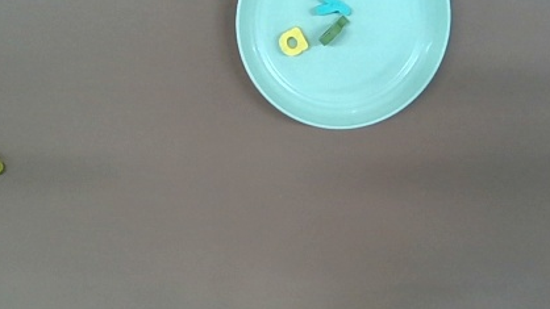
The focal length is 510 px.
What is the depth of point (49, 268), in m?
0.593
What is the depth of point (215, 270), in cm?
59.3
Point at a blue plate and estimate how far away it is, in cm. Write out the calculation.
Location: (355, 80)
Edges: (236, 19), (449, 19)
Size in pixels = 449 − 236 = 213 px
True size ≈ 19.7 cm
Depth = focal length × true size ÷ size in pixels = 510 × 19.7 ÷ 213 = 47.2 cm
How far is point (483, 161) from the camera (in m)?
0.545
